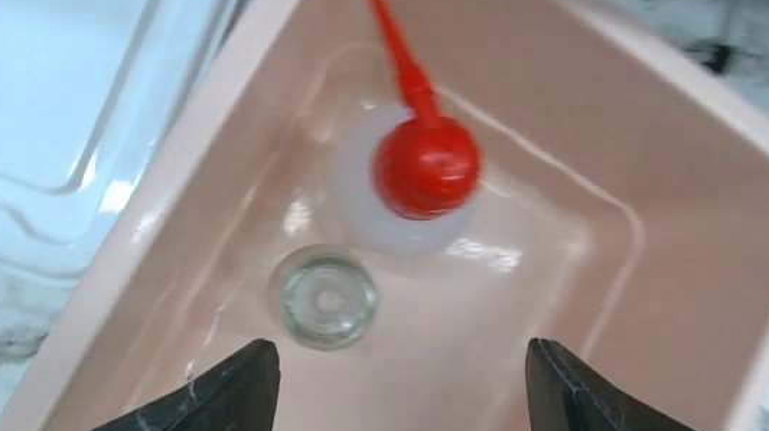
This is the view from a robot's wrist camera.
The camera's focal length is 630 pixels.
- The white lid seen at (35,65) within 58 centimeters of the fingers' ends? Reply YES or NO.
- YES
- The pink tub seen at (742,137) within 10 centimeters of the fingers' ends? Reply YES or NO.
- NO
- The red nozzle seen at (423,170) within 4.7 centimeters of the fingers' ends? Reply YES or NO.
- NO
